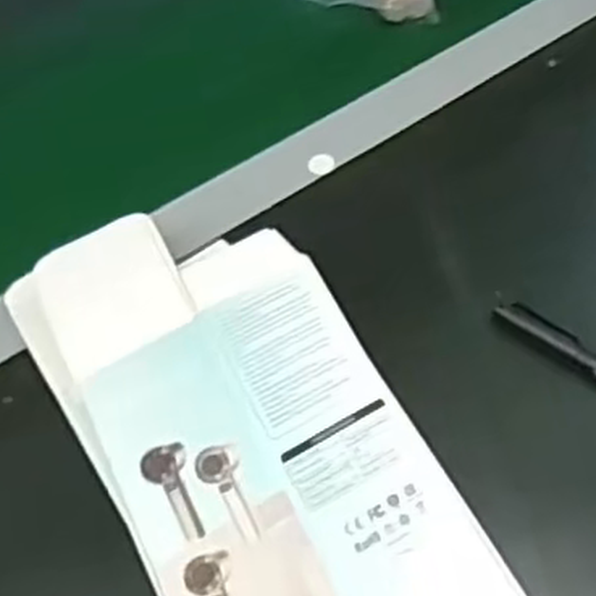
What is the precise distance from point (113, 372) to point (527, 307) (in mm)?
201

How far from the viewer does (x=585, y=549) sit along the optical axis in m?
0.406

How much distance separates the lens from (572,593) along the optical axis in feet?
1.315

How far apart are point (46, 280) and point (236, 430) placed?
4.96 inches

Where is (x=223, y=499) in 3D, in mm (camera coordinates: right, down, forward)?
(-29, 81, 391)

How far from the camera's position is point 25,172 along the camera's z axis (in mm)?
750

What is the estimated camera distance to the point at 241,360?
0.417 metres

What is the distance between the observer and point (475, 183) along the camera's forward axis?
49.3cm

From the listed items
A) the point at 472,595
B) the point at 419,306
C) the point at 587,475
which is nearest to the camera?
the point at 472,595

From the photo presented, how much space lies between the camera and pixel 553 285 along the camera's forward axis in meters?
0.468

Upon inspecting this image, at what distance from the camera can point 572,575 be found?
15.90 inches

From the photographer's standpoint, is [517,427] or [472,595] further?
[517,427]

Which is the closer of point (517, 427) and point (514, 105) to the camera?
point (517, 427)

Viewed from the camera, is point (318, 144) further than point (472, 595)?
Yes

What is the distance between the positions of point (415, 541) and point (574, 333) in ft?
0.462

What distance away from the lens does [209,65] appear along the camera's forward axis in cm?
80.4

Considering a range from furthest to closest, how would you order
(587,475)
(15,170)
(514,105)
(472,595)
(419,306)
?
(15,170)
(514,105)
(419,306)
(587,475)
(472,595)

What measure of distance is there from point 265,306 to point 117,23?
445 mm

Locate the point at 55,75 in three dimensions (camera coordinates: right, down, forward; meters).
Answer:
(-0.197, -0.183, 0.764)

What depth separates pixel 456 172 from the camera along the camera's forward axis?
496mm

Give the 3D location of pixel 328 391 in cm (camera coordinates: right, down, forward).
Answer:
(1.4, 4.0, 40.7)

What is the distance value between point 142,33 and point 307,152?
33.2 cm

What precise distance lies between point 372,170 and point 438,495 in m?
0.198
